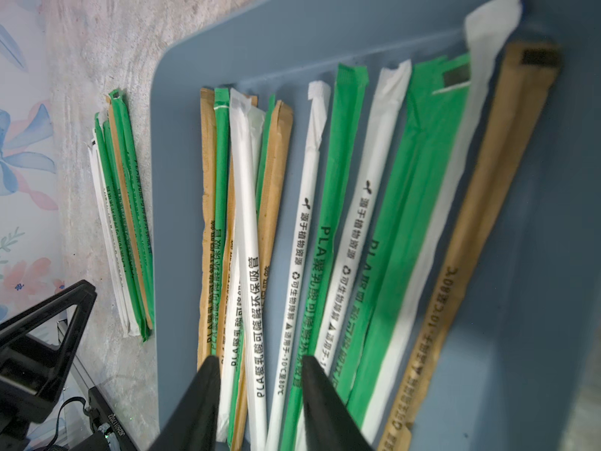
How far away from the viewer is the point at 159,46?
0.200 metres

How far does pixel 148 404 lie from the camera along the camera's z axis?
0.915 feet

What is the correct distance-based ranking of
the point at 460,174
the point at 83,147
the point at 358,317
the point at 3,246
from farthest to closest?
1. the point at 3,246
2. the point at 83,147
3. the point at 358,317
4. the point at 460,174

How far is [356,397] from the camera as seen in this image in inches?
2.93

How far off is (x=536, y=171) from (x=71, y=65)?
0.483m

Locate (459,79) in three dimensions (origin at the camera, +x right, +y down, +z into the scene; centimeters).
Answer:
(5.3, -4.5, 9.3)

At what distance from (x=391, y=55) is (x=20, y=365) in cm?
28.1

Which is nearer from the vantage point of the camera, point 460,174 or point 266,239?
point 460,174

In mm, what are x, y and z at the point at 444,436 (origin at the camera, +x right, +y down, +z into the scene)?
(62, 85, 119)

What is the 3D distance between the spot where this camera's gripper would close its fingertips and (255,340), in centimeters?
6.4

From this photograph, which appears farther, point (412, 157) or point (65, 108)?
point (65, 108)

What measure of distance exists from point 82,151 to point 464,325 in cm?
44.5

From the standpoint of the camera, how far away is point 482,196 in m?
0.098

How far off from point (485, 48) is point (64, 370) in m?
0.291

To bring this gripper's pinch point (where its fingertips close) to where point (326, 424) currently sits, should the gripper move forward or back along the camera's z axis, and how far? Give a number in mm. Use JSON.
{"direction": "back", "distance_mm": 29}

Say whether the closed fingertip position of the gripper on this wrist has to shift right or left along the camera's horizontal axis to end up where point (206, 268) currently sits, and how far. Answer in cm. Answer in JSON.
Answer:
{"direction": "left", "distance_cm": 5.6}

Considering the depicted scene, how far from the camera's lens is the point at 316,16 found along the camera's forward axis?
10.2cm

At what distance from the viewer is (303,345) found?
14.1cm

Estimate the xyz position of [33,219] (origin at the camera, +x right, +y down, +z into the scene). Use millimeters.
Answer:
(-511, -11, 417)

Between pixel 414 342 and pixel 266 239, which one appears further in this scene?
pixel 266 239

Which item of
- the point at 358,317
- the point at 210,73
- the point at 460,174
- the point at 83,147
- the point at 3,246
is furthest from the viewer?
the point at 3,246

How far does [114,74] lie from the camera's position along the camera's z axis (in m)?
0.244

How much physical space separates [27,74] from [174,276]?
0.528 meters

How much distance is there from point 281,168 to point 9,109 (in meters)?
0.567

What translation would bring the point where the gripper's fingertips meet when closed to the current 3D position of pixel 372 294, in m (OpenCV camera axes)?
(0.044, -0.021, 0.025)

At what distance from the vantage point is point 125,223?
25.1 cm

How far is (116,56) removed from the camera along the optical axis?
0.782ft
